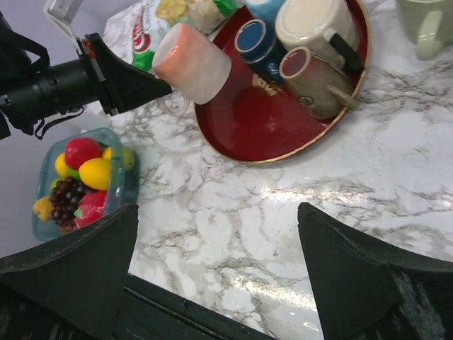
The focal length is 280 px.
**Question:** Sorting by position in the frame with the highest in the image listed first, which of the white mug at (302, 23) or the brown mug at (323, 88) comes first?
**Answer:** the white mug

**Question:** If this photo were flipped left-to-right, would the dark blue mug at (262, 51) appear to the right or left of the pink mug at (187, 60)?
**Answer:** left

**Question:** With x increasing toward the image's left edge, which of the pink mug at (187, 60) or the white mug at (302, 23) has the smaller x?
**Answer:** the white mug

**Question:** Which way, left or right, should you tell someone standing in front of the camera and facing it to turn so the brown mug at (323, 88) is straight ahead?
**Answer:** left

